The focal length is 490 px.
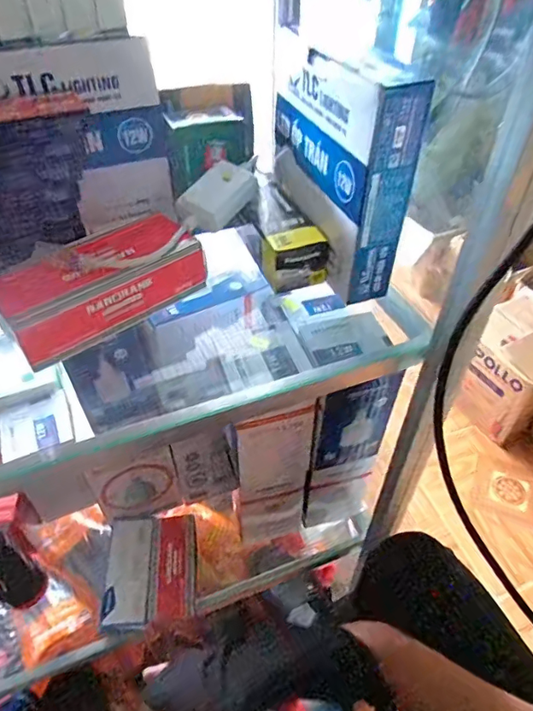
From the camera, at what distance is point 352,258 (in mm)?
422

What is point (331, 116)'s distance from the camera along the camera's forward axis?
39.2 cm

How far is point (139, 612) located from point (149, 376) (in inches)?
11.04

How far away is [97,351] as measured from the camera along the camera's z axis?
1.794ft

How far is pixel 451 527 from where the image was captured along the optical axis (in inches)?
46.04

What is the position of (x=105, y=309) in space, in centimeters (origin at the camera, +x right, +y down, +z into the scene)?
(-13.2, -3.7, 40.5)

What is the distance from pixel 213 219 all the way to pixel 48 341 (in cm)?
17.7

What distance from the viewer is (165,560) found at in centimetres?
61.8

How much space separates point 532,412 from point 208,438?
3.056 feet

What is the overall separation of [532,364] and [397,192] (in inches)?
38.86

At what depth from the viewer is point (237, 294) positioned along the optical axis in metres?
0.580

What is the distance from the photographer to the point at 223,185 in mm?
459

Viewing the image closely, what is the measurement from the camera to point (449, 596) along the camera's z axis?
0.520 meters

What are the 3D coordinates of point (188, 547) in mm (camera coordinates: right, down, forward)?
(-99, 244, 628)

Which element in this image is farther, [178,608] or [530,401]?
[530,401]

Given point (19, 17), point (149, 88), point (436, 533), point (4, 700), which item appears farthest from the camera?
point (436, 533)

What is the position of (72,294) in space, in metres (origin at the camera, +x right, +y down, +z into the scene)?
(-0.150, -0.047, 0.382)

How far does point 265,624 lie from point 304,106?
0.568m

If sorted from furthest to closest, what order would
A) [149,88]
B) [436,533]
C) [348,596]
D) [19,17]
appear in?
[436,533] > [348,596] > [149,88] > [19,17]

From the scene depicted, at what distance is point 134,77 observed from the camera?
44.0cm

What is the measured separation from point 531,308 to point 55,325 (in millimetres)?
1341

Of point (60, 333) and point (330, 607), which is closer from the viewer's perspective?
point (60, 333)

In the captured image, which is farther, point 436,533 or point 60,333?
point 436,533
